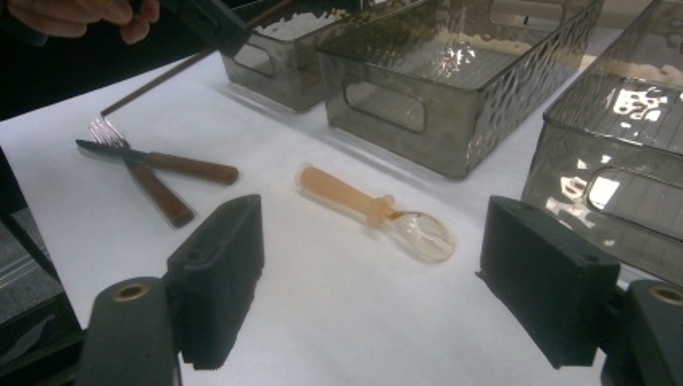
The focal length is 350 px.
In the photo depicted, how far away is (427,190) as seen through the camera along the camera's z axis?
26.9cm

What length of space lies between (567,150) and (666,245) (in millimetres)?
69

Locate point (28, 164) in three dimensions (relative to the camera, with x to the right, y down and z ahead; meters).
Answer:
(-0.313, -0.028, 0.348)

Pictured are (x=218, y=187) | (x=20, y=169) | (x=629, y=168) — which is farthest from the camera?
(x=20, y=169)

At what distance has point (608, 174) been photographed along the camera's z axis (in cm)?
18.2

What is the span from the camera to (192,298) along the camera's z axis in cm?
6.5

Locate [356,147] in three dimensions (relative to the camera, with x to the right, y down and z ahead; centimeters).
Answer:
(1.4, -4.2, 31.9)

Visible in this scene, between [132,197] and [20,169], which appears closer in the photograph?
[132,197]

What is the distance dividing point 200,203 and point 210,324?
234 mm

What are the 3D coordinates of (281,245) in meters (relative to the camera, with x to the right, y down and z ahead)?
(-0.041, 0.036, 0.242)

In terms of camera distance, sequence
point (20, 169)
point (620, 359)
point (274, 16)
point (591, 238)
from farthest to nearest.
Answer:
1. point (274, 16)
2. point (20, 169)
3. point (591, 238)
4. point (620, 359)

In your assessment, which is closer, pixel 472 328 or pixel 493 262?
pixel 493 262

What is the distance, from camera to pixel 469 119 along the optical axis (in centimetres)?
23.3

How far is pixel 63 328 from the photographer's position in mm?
303

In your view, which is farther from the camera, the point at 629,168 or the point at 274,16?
the point at 274,16

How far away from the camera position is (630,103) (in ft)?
1.08

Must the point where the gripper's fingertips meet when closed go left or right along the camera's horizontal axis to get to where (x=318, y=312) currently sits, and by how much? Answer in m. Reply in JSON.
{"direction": "left", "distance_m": 0.022}

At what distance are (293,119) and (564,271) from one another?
1.059 ft

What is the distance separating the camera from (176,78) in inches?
18.55

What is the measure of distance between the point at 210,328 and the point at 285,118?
12.69 inches

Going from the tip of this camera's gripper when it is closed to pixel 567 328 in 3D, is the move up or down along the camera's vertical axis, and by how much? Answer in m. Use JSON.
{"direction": "down", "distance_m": 0.021}

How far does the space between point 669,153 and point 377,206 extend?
15.3 cm

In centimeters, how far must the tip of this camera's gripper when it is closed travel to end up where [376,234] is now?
13.2

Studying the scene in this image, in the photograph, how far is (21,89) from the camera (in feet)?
2.16

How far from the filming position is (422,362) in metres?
0.18

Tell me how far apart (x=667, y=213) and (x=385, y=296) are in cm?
14.9

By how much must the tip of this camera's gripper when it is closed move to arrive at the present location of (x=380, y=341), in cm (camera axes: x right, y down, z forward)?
(1.2, 7.3, 7.4)
